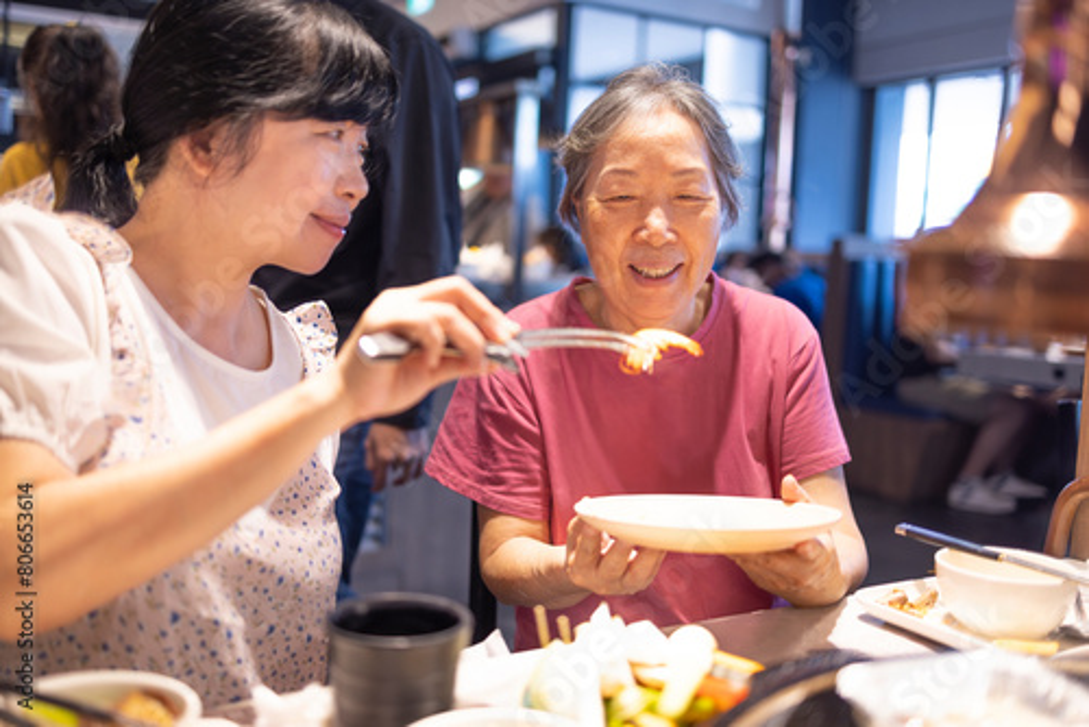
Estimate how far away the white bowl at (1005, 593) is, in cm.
103.0
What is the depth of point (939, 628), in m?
1.103
